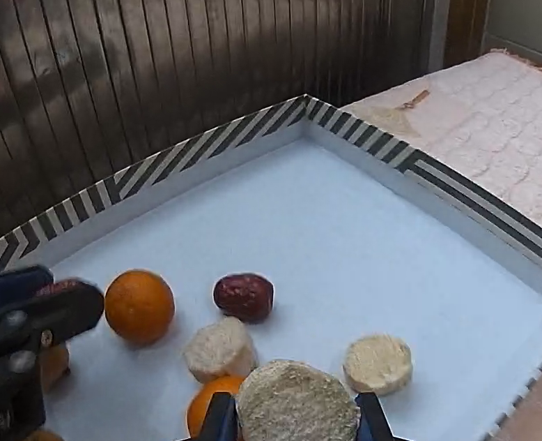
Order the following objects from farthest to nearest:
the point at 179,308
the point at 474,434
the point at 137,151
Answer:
1. the point at 137,151
2. the point at 179,308
3. the point at 474,434

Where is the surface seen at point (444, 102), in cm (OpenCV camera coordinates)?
(16.0, -11.7, 37.4)

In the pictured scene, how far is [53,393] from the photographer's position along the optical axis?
0.551 ft

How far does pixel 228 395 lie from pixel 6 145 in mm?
313

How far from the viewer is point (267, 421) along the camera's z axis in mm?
101

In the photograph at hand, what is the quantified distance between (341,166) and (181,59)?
0.696 ft

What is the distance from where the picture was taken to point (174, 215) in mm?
255

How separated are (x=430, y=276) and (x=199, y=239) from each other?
12.6cm

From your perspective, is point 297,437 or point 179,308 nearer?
point 297,437

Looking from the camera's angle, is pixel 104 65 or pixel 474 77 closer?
pixel 104 65

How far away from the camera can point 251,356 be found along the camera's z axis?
165 millimetres

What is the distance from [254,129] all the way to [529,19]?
599mm

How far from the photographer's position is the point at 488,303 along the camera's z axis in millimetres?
193

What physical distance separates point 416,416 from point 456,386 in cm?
2.4

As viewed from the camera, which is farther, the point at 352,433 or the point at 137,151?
the point at 137,151

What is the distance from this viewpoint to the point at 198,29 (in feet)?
1.279

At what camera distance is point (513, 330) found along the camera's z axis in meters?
0.179

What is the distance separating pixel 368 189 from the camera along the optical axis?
0.264 m

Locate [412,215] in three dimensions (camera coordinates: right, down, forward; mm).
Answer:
(83, -5, 245)

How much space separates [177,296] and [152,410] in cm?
6.2

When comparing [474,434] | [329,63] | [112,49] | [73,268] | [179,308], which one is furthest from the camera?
[329,63]

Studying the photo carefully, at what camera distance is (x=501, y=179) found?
27.7 cm

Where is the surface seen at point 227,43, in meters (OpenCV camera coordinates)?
(-0.045, -0.185, 0.420)
